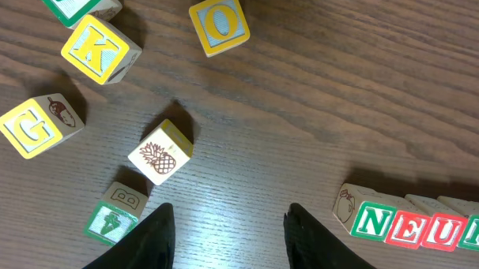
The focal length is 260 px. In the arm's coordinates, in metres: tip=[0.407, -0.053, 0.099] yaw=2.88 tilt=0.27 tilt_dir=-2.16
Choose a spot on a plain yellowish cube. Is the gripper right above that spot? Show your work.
Plain yellowish cube: at (218, 17)
Where the gripper would land: (214, 143)
Error right in the picture ≈ 0.001 m
Error up in the picture ≈ 0.085 m
Picture right, in the arm's axes = (cos(yaw), sin(yaw)) = (cos(2.88), sin(2.88)) = (-0.966, 0.259)
Picture up, in the arm's axes = (-sin(yaw), cos(yaw)) = (-0.259, -0.966)
Move = error right × picture right + error up × picture up = 0.001 × (-0.966, 0.259) + 0.085 × (-0.259, -0.966) = (-0.023, -0.082) m
Target = tip + move = (0.407, -0.053) + (-0.023, -0.082) = (0.384, -0.135) m
Length of the move = √((-0.023)² + (-0.082)²) = 0.085 m
Lined up (within 0.02 m)? 0.085 ≥ 0.02, so no
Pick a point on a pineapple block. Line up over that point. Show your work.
Pineapple block: at (161, 154)
Where the gripper would land: (214, 143)
Error right in the picture ≈ -0.035 m
Error up in the picture ≈ 0.001 m
Picture right, in the arm's axes = (cos(yaw), sin(yaw)) = (cos(2.88), sin(2.88)) = (-0.966, 0.259)
Picture up, in the arm's axes = (-sin(yaw), cos(yaw)) = (-0.259, -0.966)
Move = error right × picture right + error up × picture up = -0.035 × (-0.966, 0.259) + 0.001 × (-0.259, -0.966) = (0.034, -0.010) m
Target = tip + move = (0.407, -0.053) + (0.034, -0.010) = (0.441, -0.063) m
Length of the move = √(0.034² + (-0.010)²) = 0.035 m
Lined up already (within 0.02 m)? 0.035 ≥ 0.02, so no
